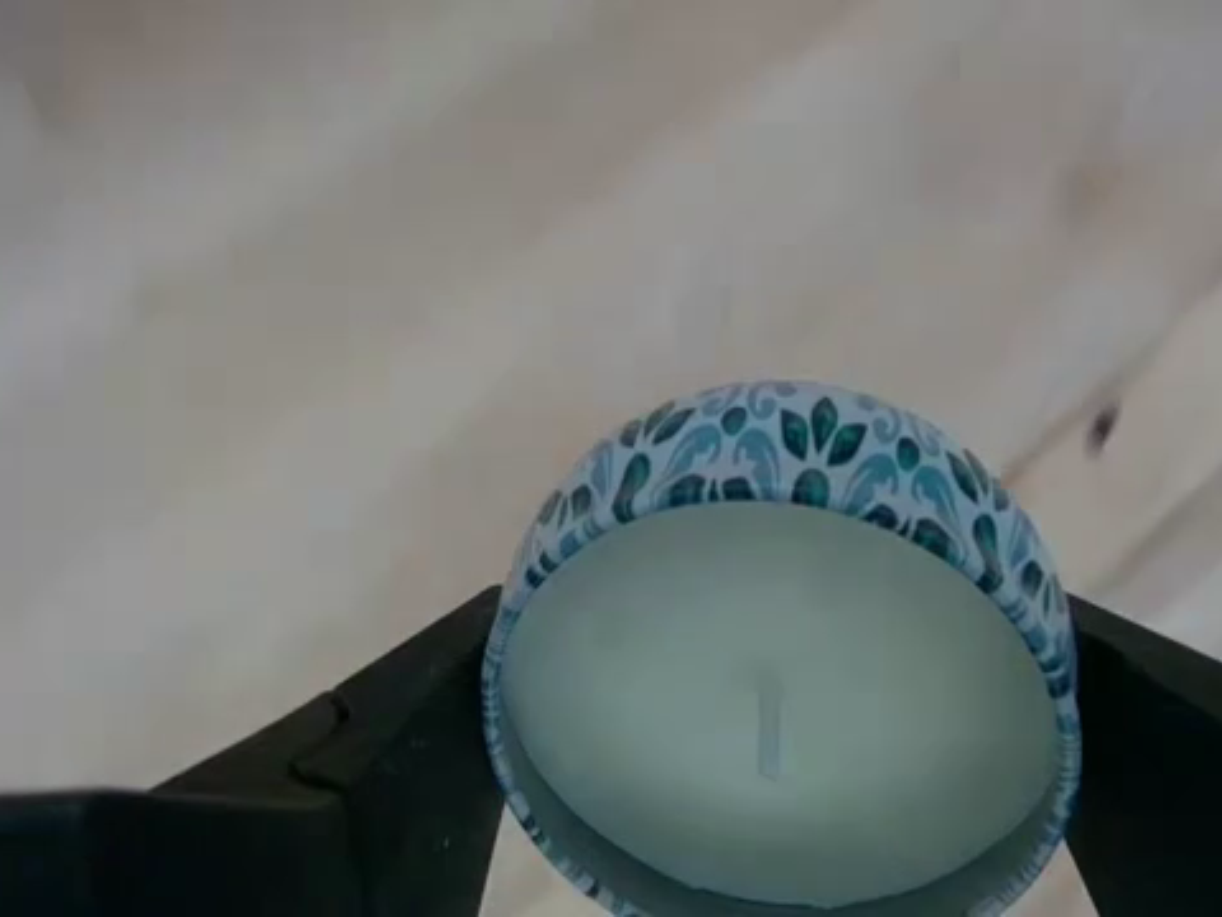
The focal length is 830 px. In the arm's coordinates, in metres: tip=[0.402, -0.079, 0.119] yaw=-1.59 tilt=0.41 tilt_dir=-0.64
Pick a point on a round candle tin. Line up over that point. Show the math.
Round candle tin: pixel (782, 648)
Spot straight below the gripper: (757, 610)
Offset right in the image ≈ -0.004 m
Offset up in the image ≈ 0.000 m
Image right, in the arm's axes = (cos(yaw), sin(yaw)) = (cos(-1.59), sin(-1.59)) = (-0.019, -1.000)
Image up, in the arm's axes = (-sin(yaw), cos(yaw)) = (1.000, -0.019)
Move = offset right × image right + offset up × image up = -0.004 × (-0.019, -1.000) + 0.000 × (1.000, -0.019) = (0.000, 0.004) m
Target = tip + move = (0.402, -0.079) + (0.000, 0.004) = (0.402, -0.075) m
Length of the move = √(0.000² + 0.004²) = 0.004 m
Lined up already (within 0.02 m)? 0.004 < 0.02, so yes
